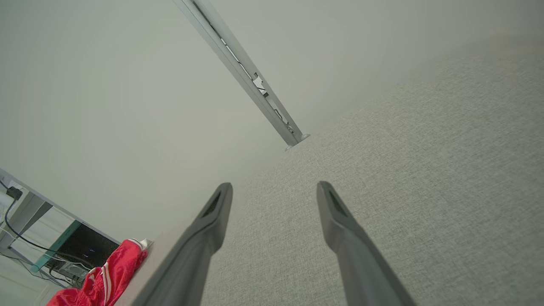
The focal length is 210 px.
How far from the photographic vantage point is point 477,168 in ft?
0.58

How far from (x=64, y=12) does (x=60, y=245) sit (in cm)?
165.5

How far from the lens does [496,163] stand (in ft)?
0.56

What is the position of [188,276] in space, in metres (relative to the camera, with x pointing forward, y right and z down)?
(0.062, -0.025, 0.032)

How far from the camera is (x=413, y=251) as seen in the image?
0.540 feet

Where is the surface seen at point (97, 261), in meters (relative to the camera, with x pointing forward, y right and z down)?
(1.575, -1.354, 0.703)

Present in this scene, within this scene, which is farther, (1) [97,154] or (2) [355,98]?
(1) [97,154]

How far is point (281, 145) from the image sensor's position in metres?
0.77

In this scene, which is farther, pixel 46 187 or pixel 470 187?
pixel 46 187

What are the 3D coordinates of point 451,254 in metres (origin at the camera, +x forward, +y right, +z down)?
(0.148, 0.131, 0.062)

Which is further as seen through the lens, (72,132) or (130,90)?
(72,132)

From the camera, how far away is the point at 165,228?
38.76 inches

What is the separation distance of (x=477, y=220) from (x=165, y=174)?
34.97 inches

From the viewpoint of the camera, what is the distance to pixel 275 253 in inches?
9.79

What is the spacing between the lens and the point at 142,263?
50.1cm

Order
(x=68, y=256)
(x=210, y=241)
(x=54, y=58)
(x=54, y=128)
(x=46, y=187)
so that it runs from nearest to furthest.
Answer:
(x=210, y=241) < (x=54, y=58) < (x=54, y=128) < (x=46, y=187) < (x=68, y=256)

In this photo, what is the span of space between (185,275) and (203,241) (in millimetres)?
15

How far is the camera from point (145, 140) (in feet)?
2.45

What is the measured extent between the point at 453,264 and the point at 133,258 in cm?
58.2

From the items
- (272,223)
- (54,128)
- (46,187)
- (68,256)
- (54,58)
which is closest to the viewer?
(272,223)

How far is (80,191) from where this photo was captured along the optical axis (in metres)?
0.86

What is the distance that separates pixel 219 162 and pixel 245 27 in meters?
0.45

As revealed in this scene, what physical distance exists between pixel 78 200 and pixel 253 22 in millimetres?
1017
